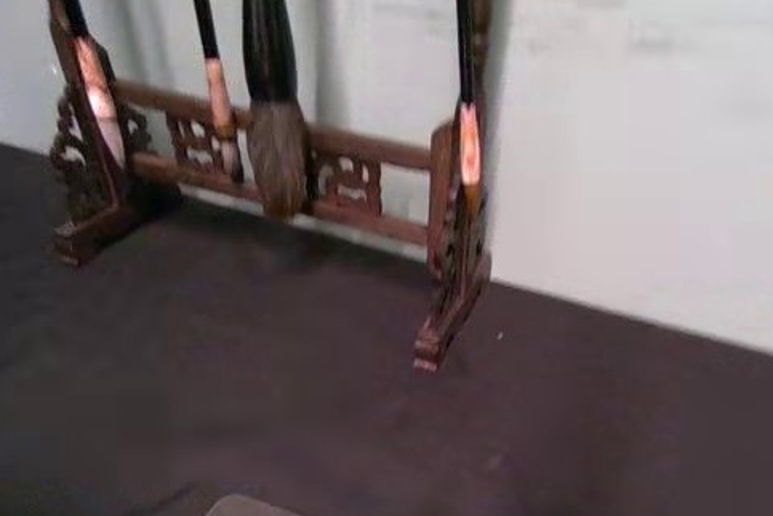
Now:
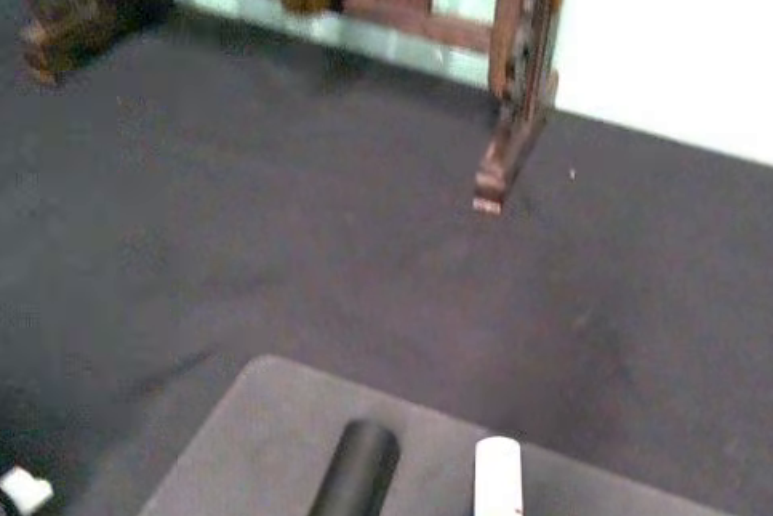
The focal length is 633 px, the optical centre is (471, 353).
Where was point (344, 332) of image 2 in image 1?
[298, 474]
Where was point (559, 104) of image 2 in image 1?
[493, 277]
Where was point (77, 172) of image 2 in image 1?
[90, 339]
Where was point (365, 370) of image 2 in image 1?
[312, 507]
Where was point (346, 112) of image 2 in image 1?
[316, 287]
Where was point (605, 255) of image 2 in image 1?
[521, 406]
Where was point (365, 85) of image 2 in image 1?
[332, 265]
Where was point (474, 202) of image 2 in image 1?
[414, 362]
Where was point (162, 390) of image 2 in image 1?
out of view
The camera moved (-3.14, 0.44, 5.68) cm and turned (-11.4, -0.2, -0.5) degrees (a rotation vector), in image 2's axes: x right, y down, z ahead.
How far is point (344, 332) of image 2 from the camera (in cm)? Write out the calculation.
In image 1: (298, 474)
Lens distortion: small
With the camera's turn undone = (298, 474) rotated by (11.4, 0.2, 0.5) degrees = (303, 345)
Shift in x = 303 - 344 = -41 px
Pixels from centre = 303 - 471 = -168 px
Depth = (focal length * move right - pixels from centre * move ahead) / shift = (633 * (-3.14) - (-168) * 5.68) / (-41) = (-1987.62 - (-954.24)) / (-41) = -1033.38 / (-41) = 25.2 cm
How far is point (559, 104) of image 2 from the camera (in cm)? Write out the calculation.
In image 1: (493, 277)
Lens distortion: small
With the camera's turn undone = (493, 277) rotated by (11.4, 0.2, 0.5) degrees = (498, 145)
Shift in x = 498 - 559 = -61 px
Pixels from centre = 498 - 471 = 27 px
Depth = (focal length * move right - pixels from centre * move ahead) / shift = (633 * (-3.14) - 27 * 5.68) / (-61) = (-1987.62 - 153.36) / (-61) = -2140.98 / (-61) = 35.1 cm
